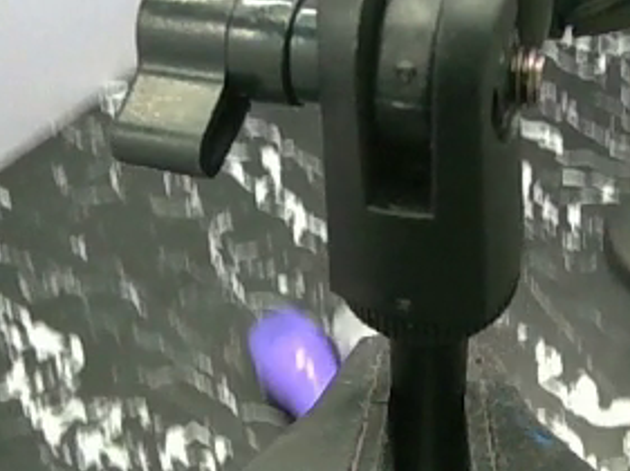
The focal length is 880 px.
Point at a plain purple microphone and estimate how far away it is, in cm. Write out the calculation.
Position in the image: (294, 359)
Endpoints: (263, 385), (320, 328)
Size in pixels = sqrt((320 - 263)**2 + (385 - 328)**2) = 81 px
True size ~ 4.9 cm
Depth = focal length * true size / size in pixels = 880 * 4.9 / 81 = 53.2 cm
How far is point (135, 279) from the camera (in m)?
0.637
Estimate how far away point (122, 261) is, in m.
0.649
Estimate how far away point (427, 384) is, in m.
0.106
